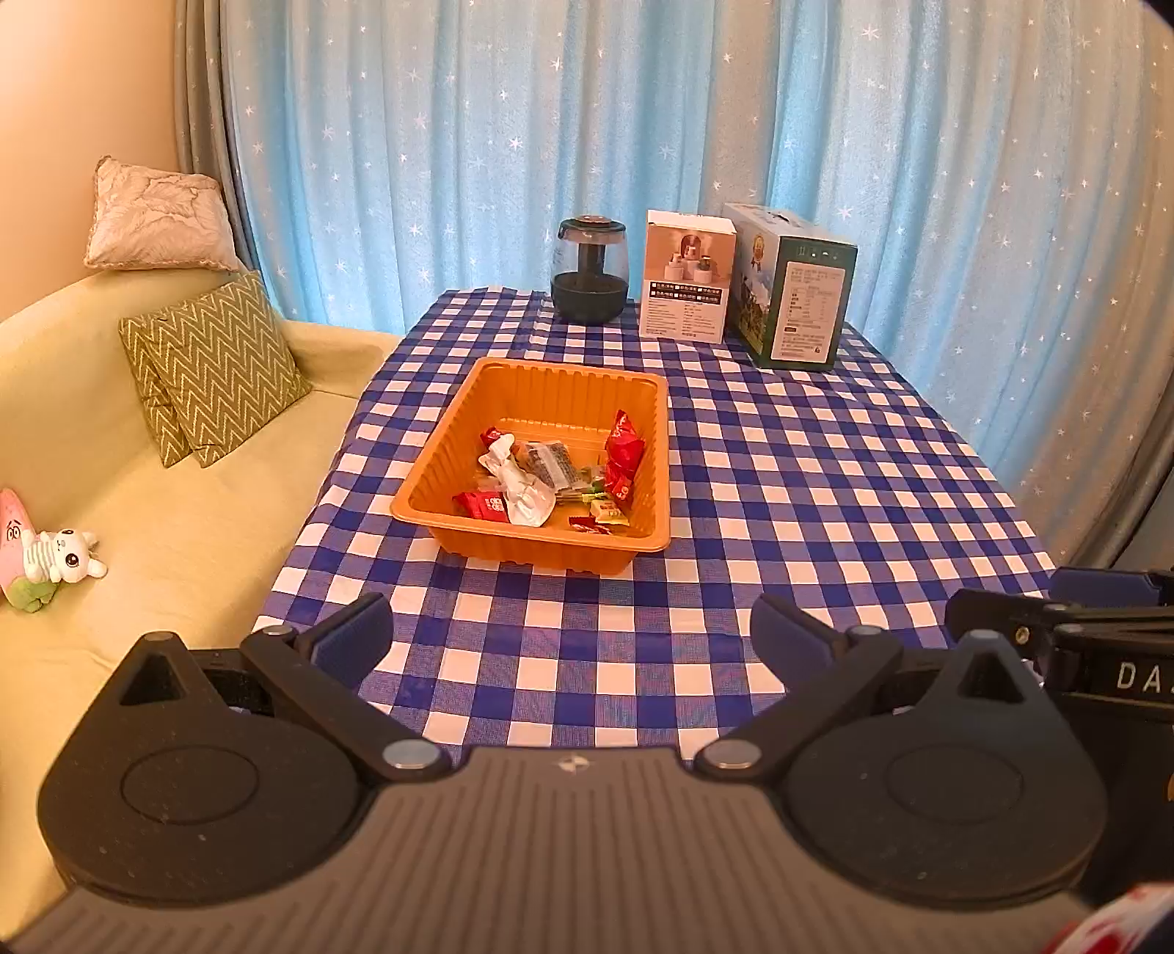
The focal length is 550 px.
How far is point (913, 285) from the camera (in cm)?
91.9
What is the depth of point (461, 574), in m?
0.440
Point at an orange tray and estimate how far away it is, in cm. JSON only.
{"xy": [532, 398], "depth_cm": 61.3}
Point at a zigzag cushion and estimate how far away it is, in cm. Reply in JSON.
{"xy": [221, 359], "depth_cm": 107.0}
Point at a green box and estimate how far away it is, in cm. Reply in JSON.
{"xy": [792, 266], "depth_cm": 66.8}
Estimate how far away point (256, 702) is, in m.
0.079
